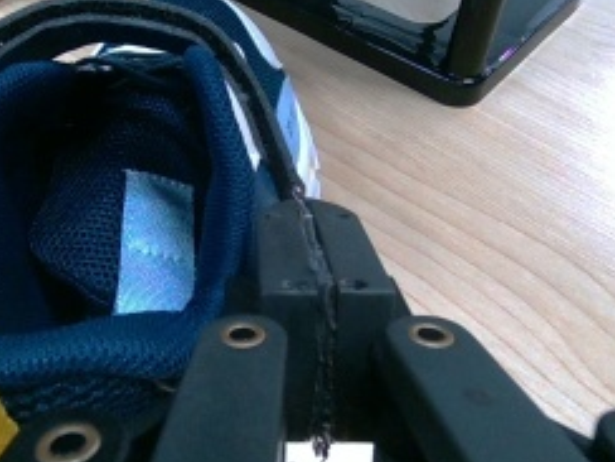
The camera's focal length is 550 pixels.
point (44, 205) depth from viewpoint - 5.6 inches
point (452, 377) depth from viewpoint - 2.6 inches
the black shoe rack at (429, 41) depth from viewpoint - 10.1 inches
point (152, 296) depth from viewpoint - 5.7 inches
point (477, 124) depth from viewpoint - 9.6 inches
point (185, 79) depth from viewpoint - 5.7 inches
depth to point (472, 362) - 2.7 inches
